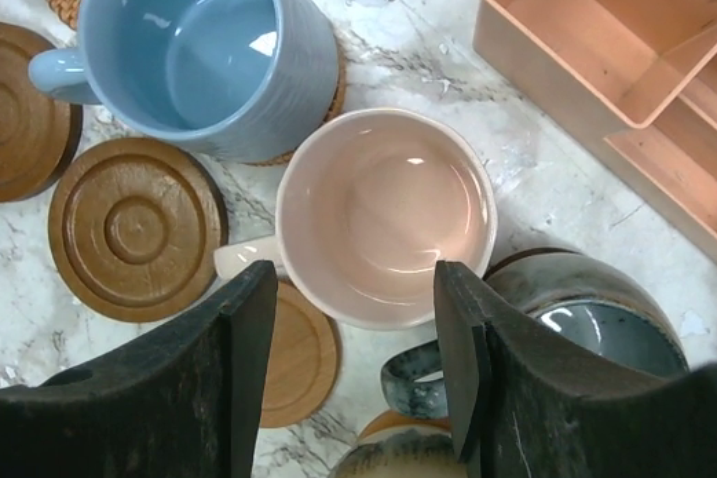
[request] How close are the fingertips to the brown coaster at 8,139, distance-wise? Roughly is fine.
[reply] Looks like 29 cm.
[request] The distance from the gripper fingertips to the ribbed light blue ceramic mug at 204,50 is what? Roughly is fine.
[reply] It's 21 cm.
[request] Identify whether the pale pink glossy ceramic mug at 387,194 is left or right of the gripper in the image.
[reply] Pretty sure it's right.
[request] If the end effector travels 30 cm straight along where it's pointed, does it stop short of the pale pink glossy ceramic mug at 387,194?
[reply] No.
